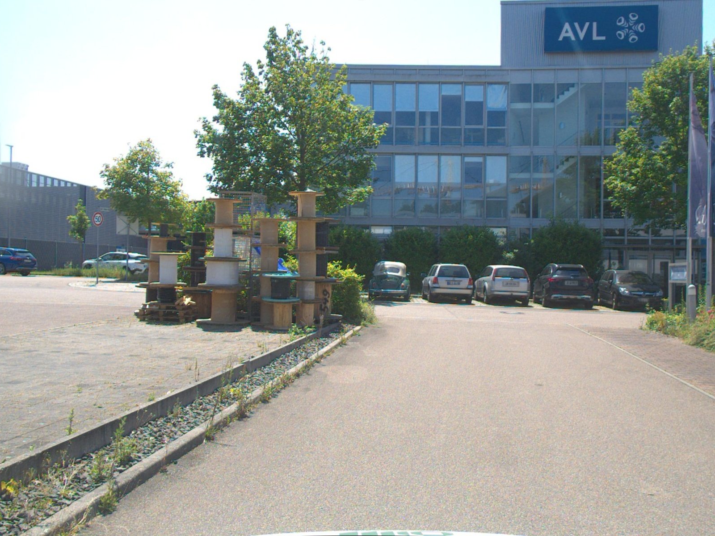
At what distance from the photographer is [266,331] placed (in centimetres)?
1456

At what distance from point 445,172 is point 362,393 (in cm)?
3036

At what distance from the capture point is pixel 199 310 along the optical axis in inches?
662

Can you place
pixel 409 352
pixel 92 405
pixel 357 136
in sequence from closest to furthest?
pixel 92 405
pixel 409 352
pixel 357 136

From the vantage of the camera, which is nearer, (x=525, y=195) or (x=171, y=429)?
(x=171, y=429)

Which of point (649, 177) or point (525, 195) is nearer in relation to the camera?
point (649, 177)

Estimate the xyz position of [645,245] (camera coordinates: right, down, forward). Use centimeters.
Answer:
(1417, -106, 3552)

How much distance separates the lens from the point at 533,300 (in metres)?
31.1

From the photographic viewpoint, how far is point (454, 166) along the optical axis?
37993mm

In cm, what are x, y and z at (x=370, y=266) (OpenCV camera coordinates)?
(62, -8, 3393)

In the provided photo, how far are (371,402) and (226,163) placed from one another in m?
22.9

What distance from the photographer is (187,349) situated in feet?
37.0

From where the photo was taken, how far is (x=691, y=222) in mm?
18922

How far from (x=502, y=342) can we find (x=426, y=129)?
25.6m

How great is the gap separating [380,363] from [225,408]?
14.8ft

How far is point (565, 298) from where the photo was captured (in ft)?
90.7

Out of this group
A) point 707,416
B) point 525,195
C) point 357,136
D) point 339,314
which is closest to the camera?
point 707,416

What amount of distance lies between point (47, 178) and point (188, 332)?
214 ft

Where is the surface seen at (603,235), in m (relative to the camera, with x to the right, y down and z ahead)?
(12.72, -1.61, 37.30)

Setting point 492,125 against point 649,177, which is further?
point 492,125

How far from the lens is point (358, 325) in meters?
17.2

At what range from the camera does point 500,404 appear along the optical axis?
26.6 feet

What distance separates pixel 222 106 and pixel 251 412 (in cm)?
2276
